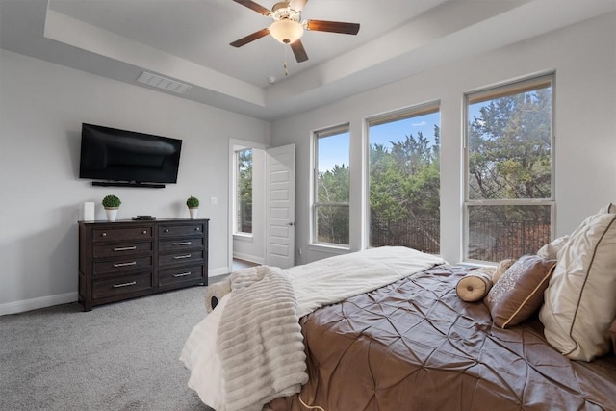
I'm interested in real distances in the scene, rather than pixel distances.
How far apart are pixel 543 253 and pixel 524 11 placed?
206cm

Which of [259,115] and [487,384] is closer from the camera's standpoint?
[487,384]

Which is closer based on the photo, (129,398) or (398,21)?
(129,398)

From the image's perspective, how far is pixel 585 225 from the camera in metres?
1.18

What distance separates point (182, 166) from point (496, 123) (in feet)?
13.2

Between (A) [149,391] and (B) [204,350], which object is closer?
(B) [204,350]

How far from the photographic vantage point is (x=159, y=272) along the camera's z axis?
3658mm

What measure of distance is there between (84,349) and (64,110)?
106 inches

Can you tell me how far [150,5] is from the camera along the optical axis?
271 centimetres

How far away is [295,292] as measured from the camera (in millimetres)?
1552

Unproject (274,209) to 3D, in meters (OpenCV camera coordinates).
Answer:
(-0.59, 0.07, 5.25)

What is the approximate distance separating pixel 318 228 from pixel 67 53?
3717mm

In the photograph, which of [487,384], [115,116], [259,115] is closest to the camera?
[487,384]

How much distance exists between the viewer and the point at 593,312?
97 cm

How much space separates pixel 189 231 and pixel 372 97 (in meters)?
3.04

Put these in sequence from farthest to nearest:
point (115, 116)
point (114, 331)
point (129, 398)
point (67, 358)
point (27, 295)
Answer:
1. point (115, 116)
2. point (27, 295)
3. point (114, 331)
4. point (67, 358)
5. point (129, 398)

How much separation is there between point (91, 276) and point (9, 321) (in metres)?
0.73

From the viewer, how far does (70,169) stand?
3.43 metres

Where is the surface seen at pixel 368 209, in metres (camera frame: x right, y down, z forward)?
(0.84, 0.05, 4.12)

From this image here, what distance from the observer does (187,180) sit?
441 centimetres

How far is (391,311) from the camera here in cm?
137

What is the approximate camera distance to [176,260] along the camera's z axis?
3818mm

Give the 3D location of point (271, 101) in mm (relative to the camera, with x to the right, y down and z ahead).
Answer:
(-550, -1583, 4496)
